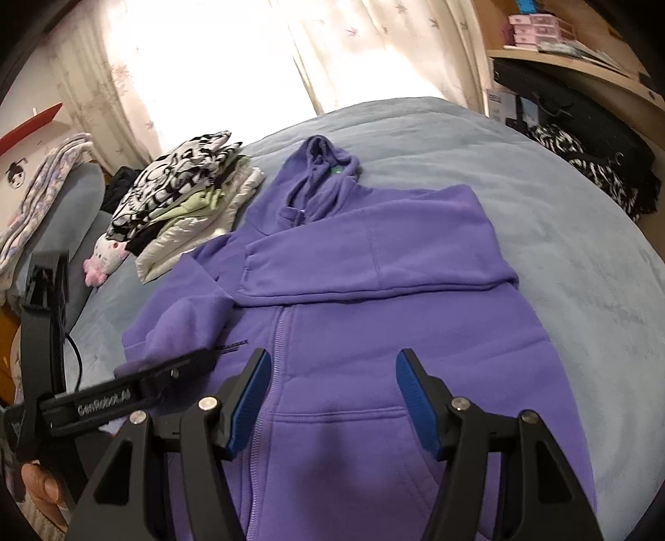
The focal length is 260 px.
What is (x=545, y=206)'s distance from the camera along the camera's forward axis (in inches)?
10.46

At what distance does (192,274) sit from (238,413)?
34.1 centimetres

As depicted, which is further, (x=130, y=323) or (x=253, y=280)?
(x=130, y=323)

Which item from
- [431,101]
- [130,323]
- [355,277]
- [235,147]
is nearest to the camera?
[355,277]

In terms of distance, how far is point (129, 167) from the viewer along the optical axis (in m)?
1.047

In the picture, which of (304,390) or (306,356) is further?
(306,356)

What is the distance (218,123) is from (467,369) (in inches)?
56.25

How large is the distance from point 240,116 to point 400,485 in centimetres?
143.0

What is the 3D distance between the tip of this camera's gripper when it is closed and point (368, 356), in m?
0.091

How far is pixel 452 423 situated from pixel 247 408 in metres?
0.070

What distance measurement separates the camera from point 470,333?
0.193m

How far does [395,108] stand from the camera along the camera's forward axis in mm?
764

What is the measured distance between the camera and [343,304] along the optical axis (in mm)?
266

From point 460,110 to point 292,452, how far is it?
98.0 centimetres

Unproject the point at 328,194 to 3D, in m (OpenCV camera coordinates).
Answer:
(-0.009, -0.150, 0.397)

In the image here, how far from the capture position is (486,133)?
1.530ft

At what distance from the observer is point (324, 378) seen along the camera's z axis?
207 millimetres

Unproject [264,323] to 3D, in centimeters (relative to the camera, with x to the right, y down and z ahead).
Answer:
(-7.6, 4.0, 27.3)

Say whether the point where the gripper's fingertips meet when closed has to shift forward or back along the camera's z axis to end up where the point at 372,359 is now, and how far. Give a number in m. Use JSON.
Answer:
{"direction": "forward", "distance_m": 0.079}

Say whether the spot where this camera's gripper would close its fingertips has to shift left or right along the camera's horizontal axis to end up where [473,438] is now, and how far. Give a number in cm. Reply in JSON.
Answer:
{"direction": "right", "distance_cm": 3.9}

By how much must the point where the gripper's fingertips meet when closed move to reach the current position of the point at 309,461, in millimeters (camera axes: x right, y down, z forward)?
(-19, 91, 25)

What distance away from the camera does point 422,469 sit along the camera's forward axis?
13.1 centimetres

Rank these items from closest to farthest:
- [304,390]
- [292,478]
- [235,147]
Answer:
[292,478]
[304,390]
[235,147]

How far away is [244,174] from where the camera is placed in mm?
527

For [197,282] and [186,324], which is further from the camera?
[197,282]

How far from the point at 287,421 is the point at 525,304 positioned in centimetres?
23.3

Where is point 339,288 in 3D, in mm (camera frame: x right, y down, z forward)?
(6, 2, 272)
